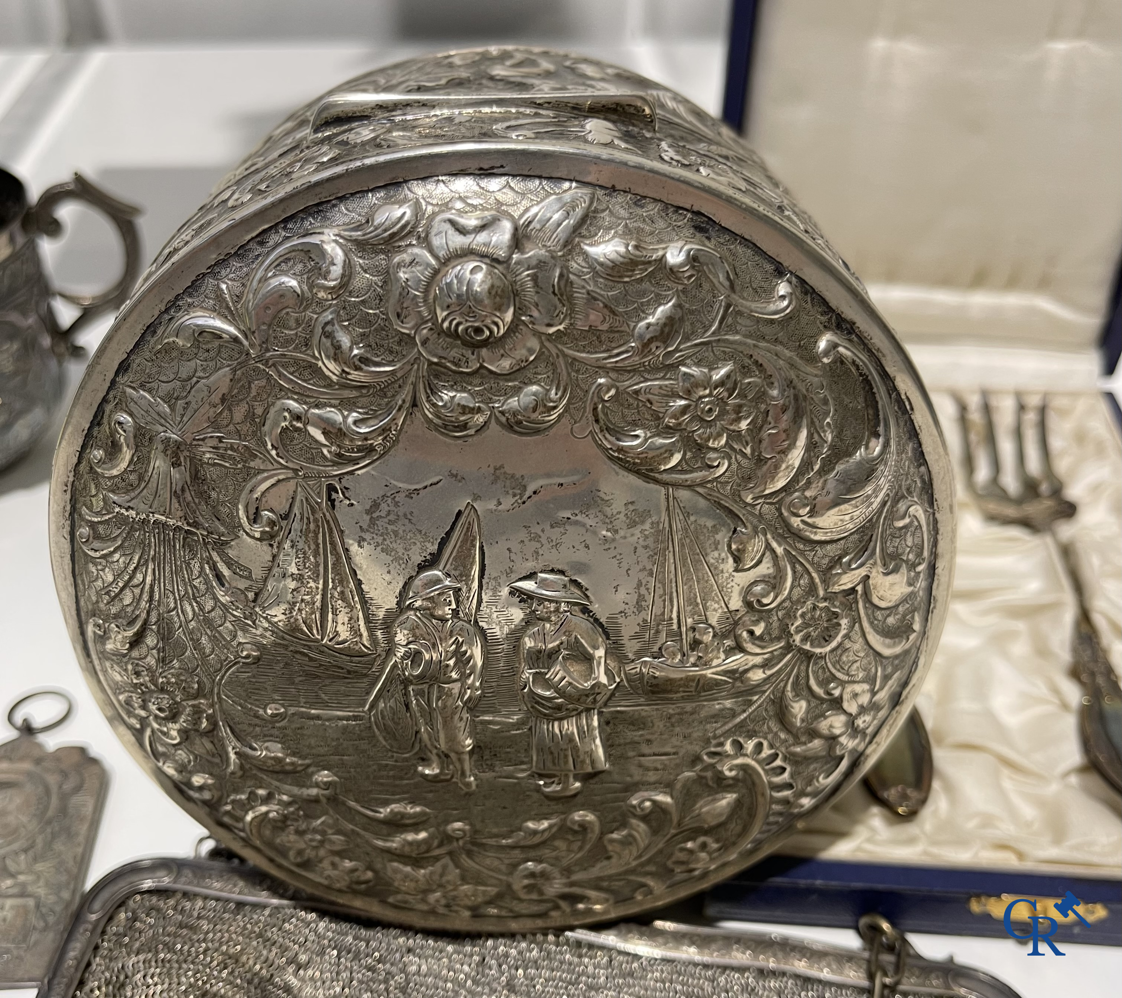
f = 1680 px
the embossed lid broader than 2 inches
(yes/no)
Yes.
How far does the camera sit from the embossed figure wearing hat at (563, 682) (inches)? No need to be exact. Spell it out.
Eleven inches.
